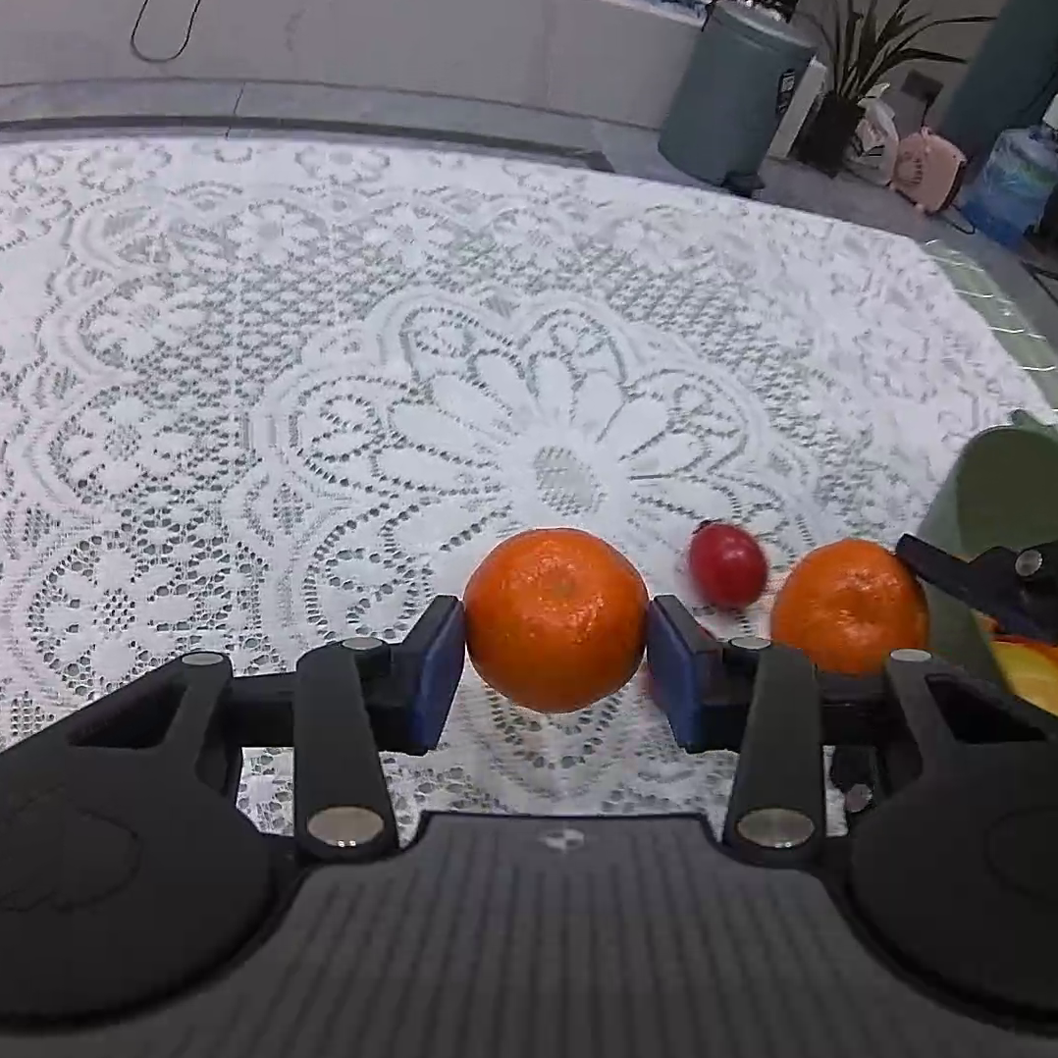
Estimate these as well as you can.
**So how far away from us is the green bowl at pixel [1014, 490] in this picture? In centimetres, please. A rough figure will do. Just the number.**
30

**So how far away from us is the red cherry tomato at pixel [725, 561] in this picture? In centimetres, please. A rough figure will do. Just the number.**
27

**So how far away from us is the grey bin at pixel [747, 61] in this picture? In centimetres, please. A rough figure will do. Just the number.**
141

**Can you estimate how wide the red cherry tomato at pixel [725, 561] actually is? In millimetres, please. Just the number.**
31

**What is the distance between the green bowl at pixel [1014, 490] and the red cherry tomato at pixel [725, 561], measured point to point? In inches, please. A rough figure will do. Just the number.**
6

